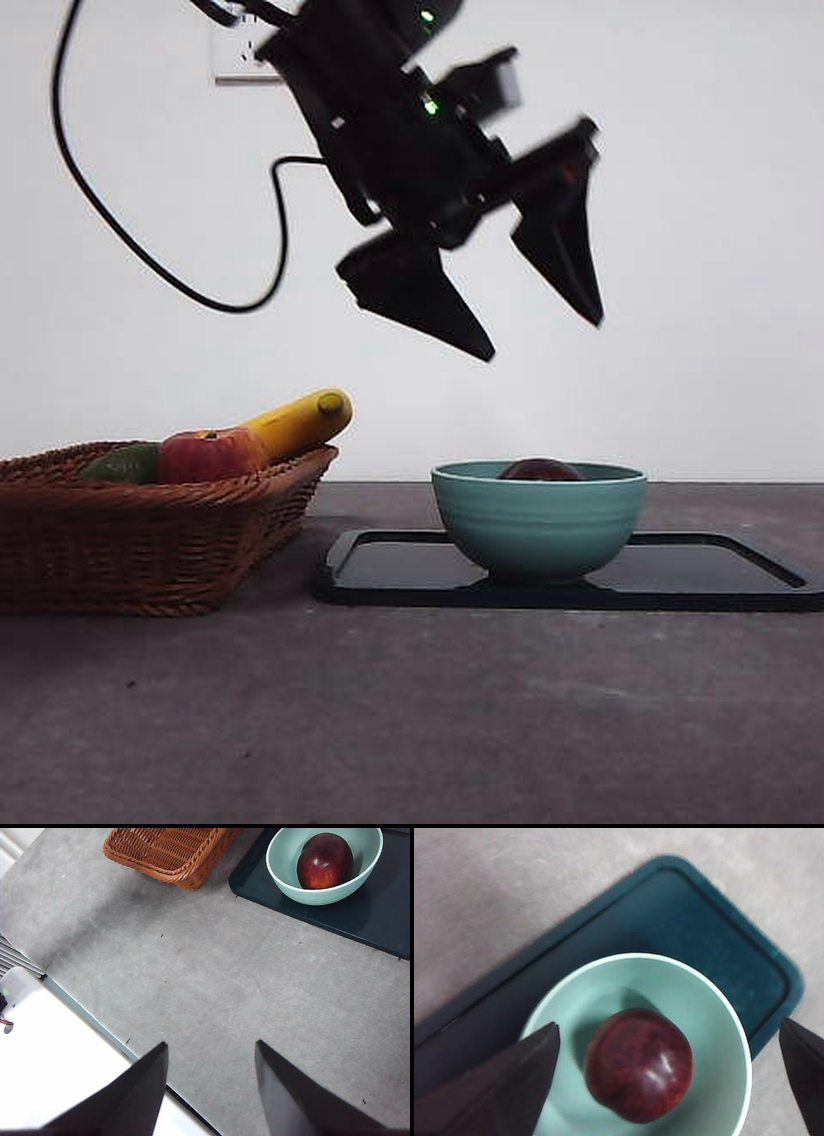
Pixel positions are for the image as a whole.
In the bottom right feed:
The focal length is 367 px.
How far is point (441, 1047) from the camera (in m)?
0.224
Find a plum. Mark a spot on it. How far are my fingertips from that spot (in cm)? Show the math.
Where the fingertips would meet: pixel (674, 1030), depth ≈ 12.3 cm
Plum: pixel (638, 1064), depth ≈ 19.5 cm
Ahead = object depth − fingertip depth = 19.5 − 12.3 = 7.2 cm
Right of the fingertips ≈ -1.8 cm
Down from the fingertips ≈ 3.5 cm
Distance = √(ahead² + right² + down²) = √(7.2² + (-1.8)² + 3.5²) = 8.2 cm
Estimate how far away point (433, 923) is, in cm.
25.5
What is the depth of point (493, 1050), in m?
0.230
